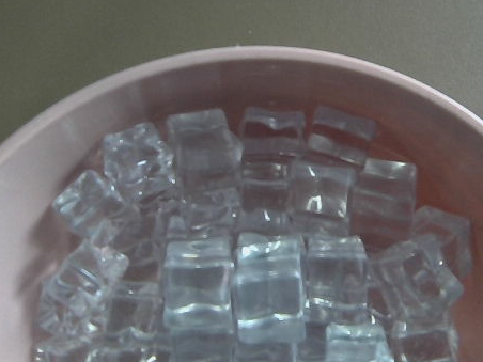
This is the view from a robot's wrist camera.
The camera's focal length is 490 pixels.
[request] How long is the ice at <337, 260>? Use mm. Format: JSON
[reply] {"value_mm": 30}
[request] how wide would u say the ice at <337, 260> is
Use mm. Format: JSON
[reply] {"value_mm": 21}
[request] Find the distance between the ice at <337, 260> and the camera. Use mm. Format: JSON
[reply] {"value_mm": 178}
